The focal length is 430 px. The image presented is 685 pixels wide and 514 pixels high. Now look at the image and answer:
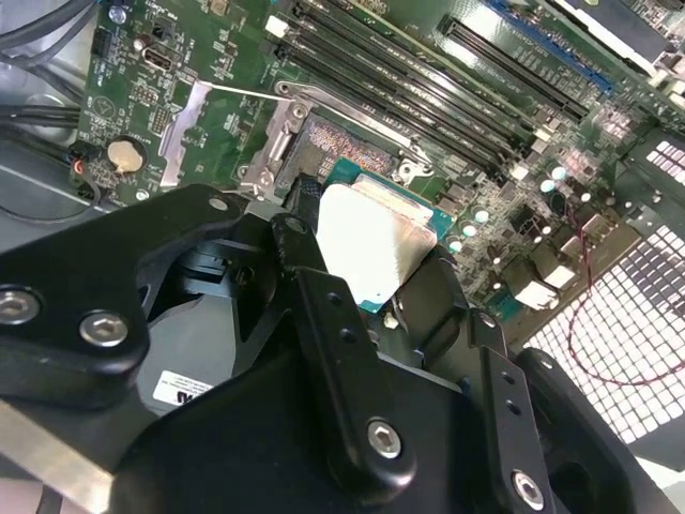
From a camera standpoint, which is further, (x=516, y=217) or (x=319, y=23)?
(x=516, y=217)

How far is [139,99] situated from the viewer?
233 millimetres

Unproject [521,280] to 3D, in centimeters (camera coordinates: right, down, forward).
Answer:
(11.7, 1.6, 27.3)

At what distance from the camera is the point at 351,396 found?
0.065m

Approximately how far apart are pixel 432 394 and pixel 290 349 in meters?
0.031

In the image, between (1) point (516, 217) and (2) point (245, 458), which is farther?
(1) point (516, 217)

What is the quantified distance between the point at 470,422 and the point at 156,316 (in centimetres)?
7.0

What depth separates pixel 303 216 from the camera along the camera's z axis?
0.412ft

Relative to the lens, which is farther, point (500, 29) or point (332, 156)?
point (332, 156)

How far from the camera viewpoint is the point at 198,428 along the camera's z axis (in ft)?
0.191

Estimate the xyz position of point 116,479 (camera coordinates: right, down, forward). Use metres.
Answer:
(-0.028, 0.028, 0.052)

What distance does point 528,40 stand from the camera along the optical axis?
8.28 inches

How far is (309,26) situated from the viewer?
207 millimetres

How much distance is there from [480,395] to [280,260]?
5.1 cm

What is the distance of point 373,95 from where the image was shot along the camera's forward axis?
0.226 meters

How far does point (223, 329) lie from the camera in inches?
9.74

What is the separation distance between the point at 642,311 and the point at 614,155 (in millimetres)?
91

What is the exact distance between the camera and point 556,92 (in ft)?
0.723

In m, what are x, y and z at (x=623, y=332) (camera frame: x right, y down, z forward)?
(0.150, 0.041, 0.223)

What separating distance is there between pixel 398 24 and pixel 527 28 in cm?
6.1

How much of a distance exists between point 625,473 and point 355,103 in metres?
0.199

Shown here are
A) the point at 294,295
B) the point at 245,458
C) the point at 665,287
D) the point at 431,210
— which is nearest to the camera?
the point at 245,458

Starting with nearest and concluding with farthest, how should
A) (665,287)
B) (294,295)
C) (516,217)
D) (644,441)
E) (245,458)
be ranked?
(245,458), (294,295), (644,441), (665,287), (516,217)
